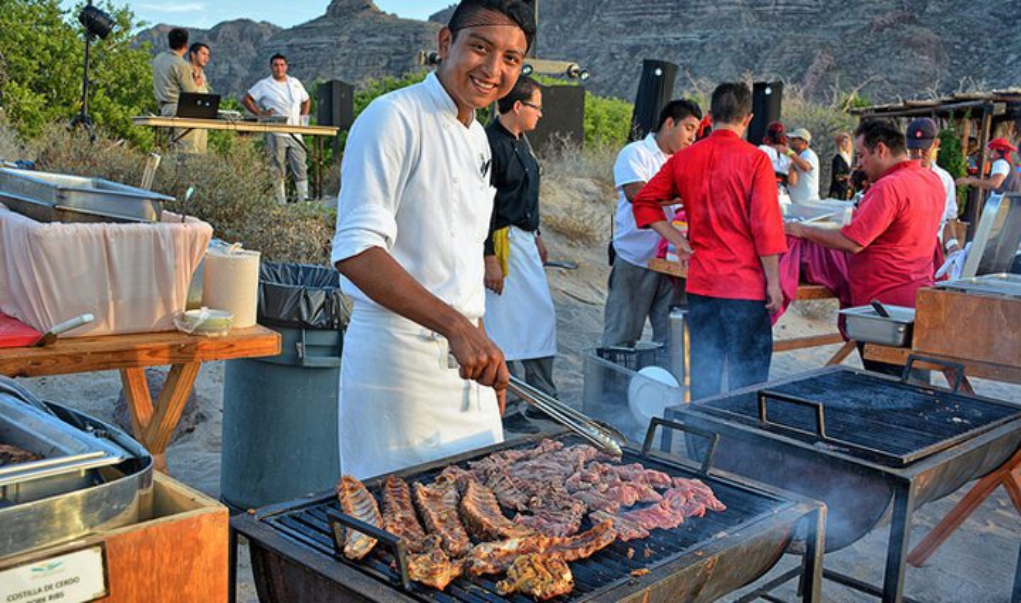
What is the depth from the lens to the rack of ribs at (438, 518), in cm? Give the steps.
Edges: (433, 482), (453, 556)
Actual span across the line of sight ≈ 18.1 cm
Span in the image = √((453 − 433)² + (556 − 482)²) = 77 px
Focal length ≈ 900 px
Depth = focal length × actual span / span in the image = 900 × 18.1 / 77 = 211.6 cm
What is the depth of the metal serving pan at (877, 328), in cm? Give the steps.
Edges: (839, 319), (913, 328)
Actual span across the line of sight ≈ 36.3 cm
Span in the image = √((913 − 839)² + (328 − 319)²) = 75 px
Depth = focal length × actual span / span in the image = 900 × 36.3 / 75 = 435.6 cm
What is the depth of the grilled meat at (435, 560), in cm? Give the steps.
Edges: (411, 552), (446, 587)
Actual span across the line of sight ≈ 10.3 cm
Span in the image = √((446 − 411)² + (587 − 552)²) = 49 px
Depth = focal length × actual span / span in the image = 900 × 10.3 / 49 = 189.2 cm
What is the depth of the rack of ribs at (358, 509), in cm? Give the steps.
Edges: (351, 476), (361, 559)
Actual span across the line of sight ≈ 19.4 cm
Span in the image = √((361 − 351)² + (559 − 476)²) = 84 px
Depth = focal length × actual span / span in the image = 900 × 19.4 / 84 = 207.9 cm
